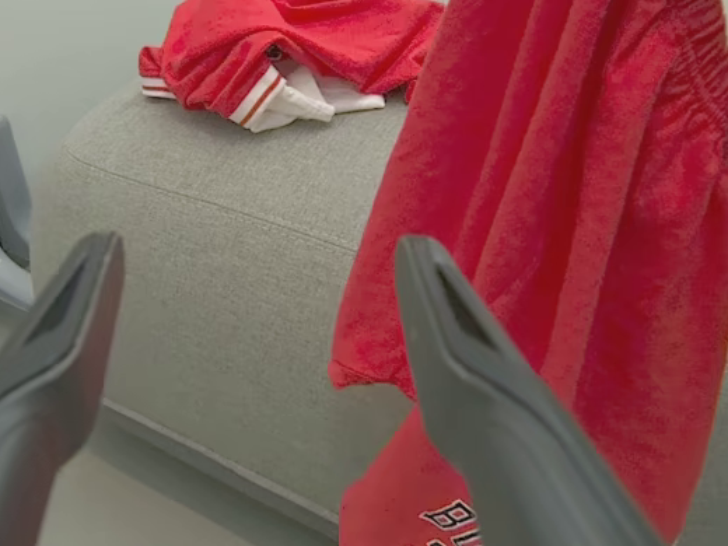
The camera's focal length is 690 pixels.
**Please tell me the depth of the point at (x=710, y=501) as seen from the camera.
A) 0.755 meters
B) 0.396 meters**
B)

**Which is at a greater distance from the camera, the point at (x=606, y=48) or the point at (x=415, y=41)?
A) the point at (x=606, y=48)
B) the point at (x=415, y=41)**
B)

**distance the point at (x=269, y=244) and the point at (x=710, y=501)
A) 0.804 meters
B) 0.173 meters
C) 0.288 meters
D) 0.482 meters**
C)

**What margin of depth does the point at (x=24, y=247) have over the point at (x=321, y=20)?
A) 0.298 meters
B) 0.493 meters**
A)

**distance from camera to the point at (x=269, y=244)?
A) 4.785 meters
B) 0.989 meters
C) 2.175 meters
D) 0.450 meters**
D)

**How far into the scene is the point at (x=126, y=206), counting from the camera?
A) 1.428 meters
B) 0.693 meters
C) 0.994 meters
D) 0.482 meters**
D)

